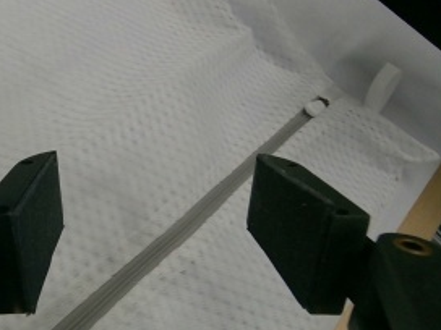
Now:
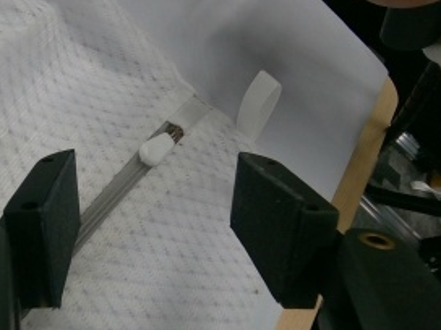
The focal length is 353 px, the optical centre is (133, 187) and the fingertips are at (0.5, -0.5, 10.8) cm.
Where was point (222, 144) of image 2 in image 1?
[356, 111]
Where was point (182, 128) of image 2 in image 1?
[328, 100]
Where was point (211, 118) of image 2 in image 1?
[346, 99]
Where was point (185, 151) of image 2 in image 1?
[332, 112]
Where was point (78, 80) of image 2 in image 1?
[261, 70]
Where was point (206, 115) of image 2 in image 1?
[343, 96]
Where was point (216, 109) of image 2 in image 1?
[348, 94]
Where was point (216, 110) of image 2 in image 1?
[348, 95]
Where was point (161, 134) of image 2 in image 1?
[317, 100]
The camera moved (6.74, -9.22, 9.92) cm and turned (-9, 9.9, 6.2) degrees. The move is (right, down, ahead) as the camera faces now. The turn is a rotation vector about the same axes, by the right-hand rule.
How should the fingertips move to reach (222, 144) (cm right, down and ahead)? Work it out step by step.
Same point in image 1: (356, 111)
Lens distortion: small
Corrected for the turn = (356, 111) rotated by (9, -9.9, -6.2) degrees = (275, 40)
Disparity in y = 40 - 144 = -104 px
Pixels from centre = 40 - 187 = -147 px
Depth = (focal length * move down - pixels from centre * move ahead) / disparity = (353 * (-9.22) - (-147) * 9.92) / (-104) = (-3254.66 - (-1458.24)) / (-104) = -1796.42 / (-104) = 17.3 cm
Right of the camera = (x - centre x) * depth / focal length = (222 - 133) * 17.3 / 353 = 4.4 cm
Down from the camera = (y - centre y) * depth / focal length = (144 - 187) * 17.3 / 353 = -2.1 cm
From the fingertips = (right, down, depth) - fingertips = (4.4, -2.1, 17.3) - (0.5, -0.5, 10.8) = (3.9, -1.6, 6.5) cm
Between the fingers? no
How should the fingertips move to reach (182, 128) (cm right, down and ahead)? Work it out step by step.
Same point in image 1: (328, 100)
Lens distortion: small
Corrected for the turn = (328, 100) rotated by (9, -9.9, -6.2) degrees = (250, 30)
Disparity in y = 30 - 128 = -98 px
Pixels from centre = 30 - 187 = -157 px
Depth = (focal length * move down - pixels from centre * move ahead) / disparity = (353 * (-9.22) - (-157) * 9.92) / (-98) = (-3254.66 - (-1557.44)) / (-98) = -1697.22 / (-98) = 17.3 cm
Right of the camera = (x - centre x) * depth / focal length = (182 - 133) * 17.3 / 353 = 2.4 cm
Down from the camera = (y - centre y) * depth / focal length = (128 - 187) * 17.3 / 353 = -2.9 cm
From the fingertips = (right, down, depth) - fingertips = (2.4, -2.9, 17.3) - (0.5, -0.5, 10.8) = (1.9, -2.4, 6.5) cm
Between the fingers? no
